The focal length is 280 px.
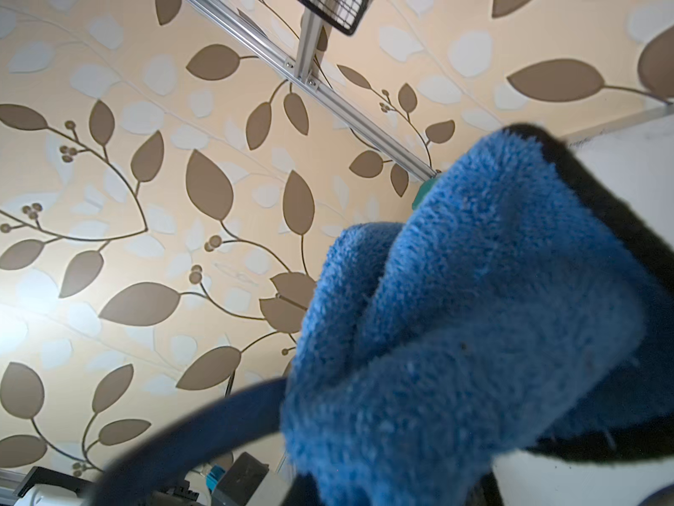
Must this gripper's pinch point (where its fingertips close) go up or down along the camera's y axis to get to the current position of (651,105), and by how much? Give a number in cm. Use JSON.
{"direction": "up", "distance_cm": 21.4}

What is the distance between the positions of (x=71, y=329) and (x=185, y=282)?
0.796 ft

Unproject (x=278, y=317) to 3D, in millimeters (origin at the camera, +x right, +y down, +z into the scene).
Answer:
(-150, 158, 765)

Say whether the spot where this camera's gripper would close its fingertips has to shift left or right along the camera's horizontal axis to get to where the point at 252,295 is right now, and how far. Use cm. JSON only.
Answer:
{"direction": "left", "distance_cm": 22.0}

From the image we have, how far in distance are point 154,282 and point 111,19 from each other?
533 mm

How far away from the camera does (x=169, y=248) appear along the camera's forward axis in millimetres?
698

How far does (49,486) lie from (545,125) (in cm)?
85.5

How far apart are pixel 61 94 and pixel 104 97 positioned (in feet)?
0.240

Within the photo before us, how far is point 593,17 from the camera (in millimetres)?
278

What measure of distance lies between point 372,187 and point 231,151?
367 millimetres

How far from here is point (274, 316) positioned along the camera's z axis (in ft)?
2.502

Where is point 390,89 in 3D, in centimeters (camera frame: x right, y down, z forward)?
(11.3, -31.2, 56.8)

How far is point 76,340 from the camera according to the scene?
0.680 meters

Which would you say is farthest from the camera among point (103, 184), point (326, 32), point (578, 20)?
point (103, 184)

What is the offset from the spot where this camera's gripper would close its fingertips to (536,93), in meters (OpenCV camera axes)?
(0.284, -0.267, 0.293)

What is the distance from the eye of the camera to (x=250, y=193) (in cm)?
72.1

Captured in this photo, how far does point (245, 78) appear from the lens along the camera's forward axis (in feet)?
2.278

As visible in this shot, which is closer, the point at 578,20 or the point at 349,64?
the point at 578,20

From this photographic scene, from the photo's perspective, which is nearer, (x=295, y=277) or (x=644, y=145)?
(x=644, y=145)

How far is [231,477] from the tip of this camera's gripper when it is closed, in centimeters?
17.4

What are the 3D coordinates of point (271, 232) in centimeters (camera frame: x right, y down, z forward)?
(-16.3, -5.1, 73.9)

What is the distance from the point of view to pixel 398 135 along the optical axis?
70.9cm

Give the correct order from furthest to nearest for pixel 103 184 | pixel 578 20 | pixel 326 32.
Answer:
pixel 103 184 → pixel 326 32 → pixel 578 20

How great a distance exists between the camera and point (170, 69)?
66.4 cm

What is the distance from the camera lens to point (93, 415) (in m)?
0.703

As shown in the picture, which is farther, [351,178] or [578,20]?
[351,178]

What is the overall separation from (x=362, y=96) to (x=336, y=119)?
108mm
